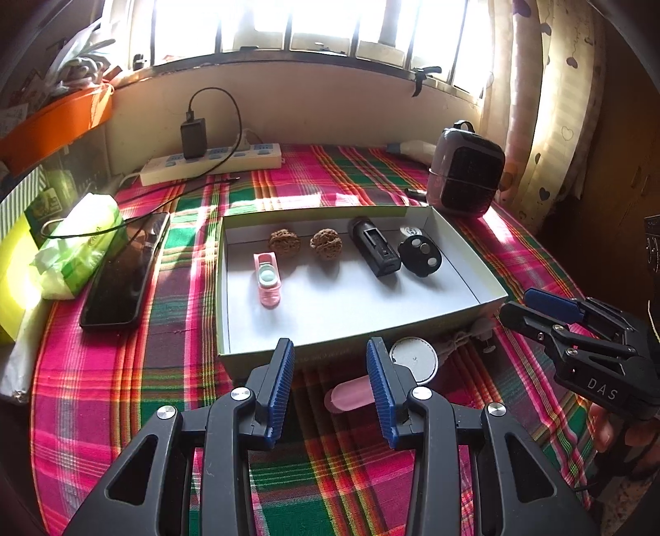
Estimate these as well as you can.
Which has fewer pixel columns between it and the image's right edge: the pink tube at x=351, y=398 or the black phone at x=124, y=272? the pink tube
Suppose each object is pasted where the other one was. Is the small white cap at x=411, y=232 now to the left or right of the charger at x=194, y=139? left
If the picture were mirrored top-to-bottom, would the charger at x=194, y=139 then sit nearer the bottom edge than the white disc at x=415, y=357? yes
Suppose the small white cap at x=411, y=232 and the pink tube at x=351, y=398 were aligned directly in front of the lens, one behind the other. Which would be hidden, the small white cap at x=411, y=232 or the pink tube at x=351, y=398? the small white cap
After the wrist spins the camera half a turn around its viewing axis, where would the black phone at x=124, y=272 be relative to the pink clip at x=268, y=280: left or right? right
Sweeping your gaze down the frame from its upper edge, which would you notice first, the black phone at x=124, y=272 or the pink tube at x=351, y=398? the black phone
